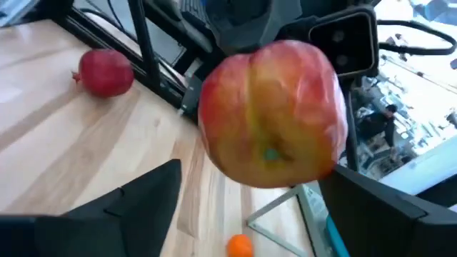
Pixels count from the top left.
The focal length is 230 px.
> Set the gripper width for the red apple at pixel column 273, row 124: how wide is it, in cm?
5.6 centimeters.
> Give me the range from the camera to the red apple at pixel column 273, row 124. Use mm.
83 millimeters.
